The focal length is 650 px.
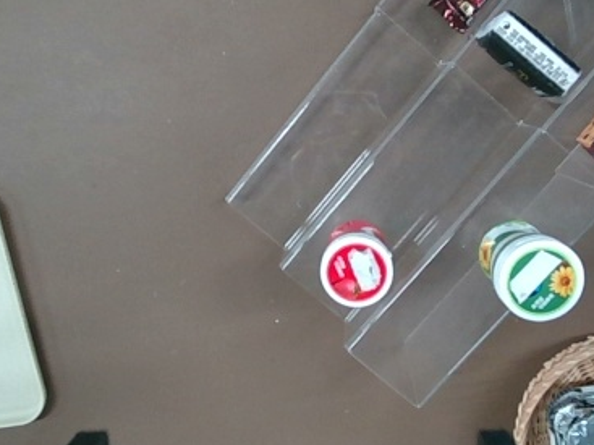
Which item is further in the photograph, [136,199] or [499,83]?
[136,199]

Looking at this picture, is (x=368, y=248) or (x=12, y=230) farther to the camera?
(x=12, y=230)

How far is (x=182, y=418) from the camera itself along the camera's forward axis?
0.670 metres

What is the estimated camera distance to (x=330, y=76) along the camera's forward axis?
585 mm

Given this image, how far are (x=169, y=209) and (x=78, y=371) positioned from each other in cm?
19.7

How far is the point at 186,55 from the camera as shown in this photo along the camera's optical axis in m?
0.598

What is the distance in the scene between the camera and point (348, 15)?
57.7 centimetres

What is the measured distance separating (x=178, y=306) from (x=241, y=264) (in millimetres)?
78

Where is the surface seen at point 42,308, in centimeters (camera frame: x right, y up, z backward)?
(-25.4, -8.6, -66.6)

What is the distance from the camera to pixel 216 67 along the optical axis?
1.959 feet

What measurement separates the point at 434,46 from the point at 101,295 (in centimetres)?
40.3

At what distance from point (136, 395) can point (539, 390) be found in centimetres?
40.0

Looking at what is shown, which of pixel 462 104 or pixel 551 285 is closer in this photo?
pixel 551 285

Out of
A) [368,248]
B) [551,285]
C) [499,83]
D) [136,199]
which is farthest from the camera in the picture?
[136,199]

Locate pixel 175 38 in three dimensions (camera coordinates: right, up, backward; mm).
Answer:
(-111, 169, -596)

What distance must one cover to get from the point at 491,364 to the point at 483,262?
8.09 inches

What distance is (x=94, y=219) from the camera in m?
0.640

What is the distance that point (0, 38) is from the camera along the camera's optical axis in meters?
0.613

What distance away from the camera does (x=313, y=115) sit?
1.960 ft

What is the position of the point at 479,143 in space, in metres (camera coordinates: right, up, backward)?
(0.171, 0.074, -0.588)

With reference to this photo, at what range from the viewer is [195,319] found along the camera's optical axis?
0.648 metres

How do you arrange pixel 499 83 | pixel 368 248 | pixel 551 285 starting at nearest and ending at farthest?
1. pixel 551 285
2. pixel 368 248
3. pixel 499 83

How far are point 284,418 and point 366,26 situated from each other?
39.3 cm
